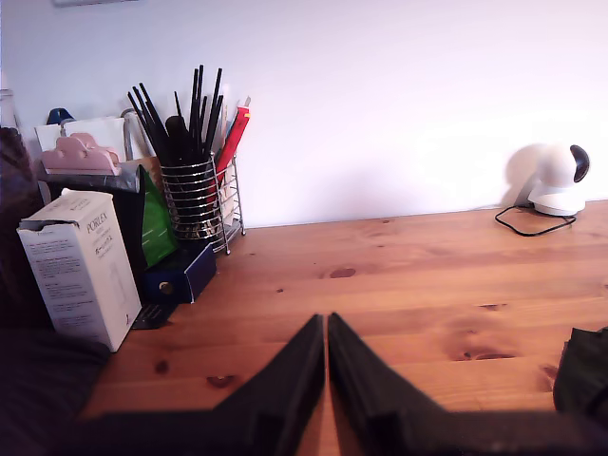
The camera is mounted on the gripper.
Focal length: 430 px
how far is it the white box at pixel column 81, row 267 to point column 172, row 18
About 16.9 in.
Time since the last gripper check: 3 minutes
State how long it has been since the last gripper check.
It has been 3 minutes since the last gripper check.
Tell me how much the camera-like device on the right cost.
Can't tell from the photo
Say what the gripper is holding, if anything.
Nothing
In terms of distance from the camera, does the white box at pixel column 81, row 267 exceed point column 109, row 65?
Nope.
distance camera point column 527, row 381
Looks like 13.7 in.
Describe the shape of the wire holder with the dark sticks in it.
Roughly cylindrical
